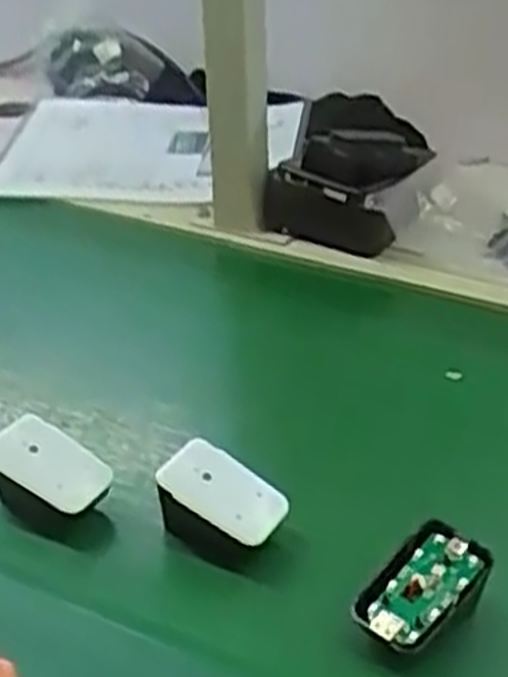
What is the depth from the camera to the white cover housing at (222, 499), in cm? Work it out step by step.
Edge pixels: (172, 455), (275, 531)
Actual size parallel to the image plane: about 6.8 cm
Size in pixels = sqrt((275 - 172)^2 + (531 - 455)^2) = 128 px
Focal length: about 980 px
Depth = focal length * actual size / size in pixels = 980 * 6.8 / 128 = 52.1 cm
